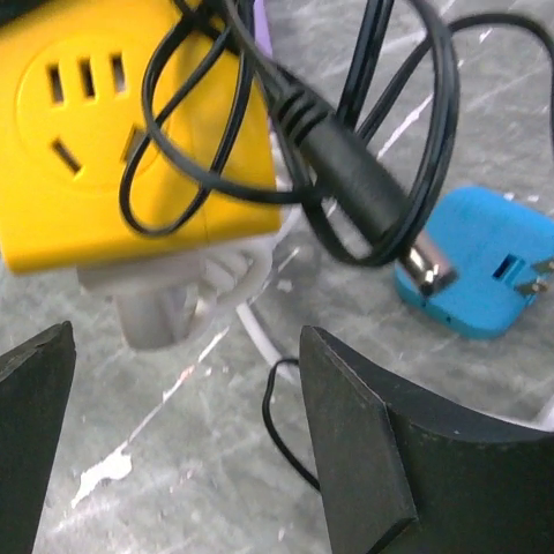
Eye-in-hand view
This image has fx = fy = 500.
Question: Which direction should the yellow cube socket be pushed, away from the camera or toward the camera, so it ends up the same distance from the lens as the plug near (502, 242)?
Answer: Away from the camera

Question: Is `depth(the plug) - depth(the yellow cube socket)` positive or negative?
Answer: Positive

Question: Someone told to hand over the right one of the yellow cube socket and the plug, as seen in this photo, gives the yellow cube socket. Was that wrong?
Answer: Yes

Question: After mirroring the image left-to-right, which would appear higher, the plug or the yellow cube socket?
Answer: The yellow cube socket

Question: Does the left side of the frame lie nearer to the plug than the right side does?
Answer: No

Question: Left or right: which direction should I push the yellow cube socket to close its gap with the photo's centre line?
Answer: Right

